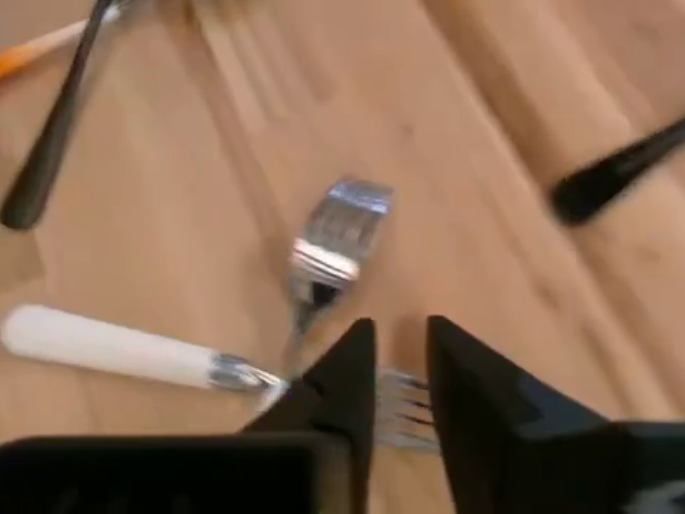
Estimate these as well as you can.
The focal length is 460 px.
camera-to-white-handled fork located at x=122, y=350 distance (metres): 0.169
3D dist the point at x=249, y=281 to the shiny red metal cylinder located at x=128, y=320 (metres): Can't see any shiny red metal cylinder
